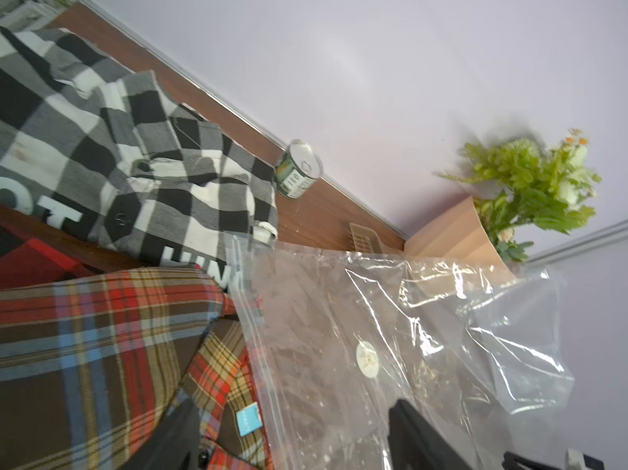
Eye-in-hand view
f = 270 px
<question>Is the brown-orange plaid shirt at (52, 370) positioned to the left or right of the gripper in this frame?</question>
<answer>In this image, the brown-orange plaid shirt sits on the gripper's left.</answer>
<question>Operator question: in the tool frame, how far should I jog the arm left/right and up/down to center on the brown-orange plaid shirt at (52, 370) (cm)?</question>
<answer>The in-plane displacement from the gripper axis to the brown-orange plaid shirt at (52, 370) amounts to 14.4 cm left and 5.0 cm down.</answer>
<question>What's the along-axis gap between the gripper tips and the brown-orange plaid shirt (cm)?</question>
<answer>The fingertips would come level with the brown-orange plaid shirt after a forward move of 4.7 cm.</answer>
